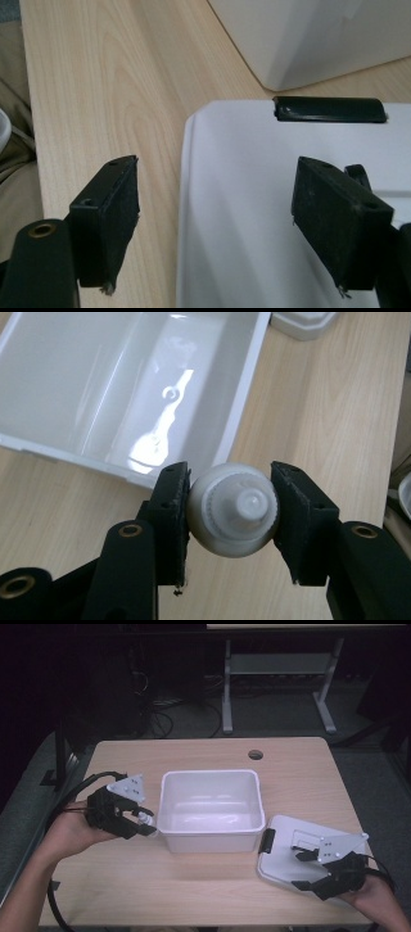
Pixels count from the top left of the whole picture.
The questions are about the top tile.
the black latch at 328,109 depth from viewpoint: 16.7 cm
the black latch at 328,109 tip-to-tip length: 6.7 cm
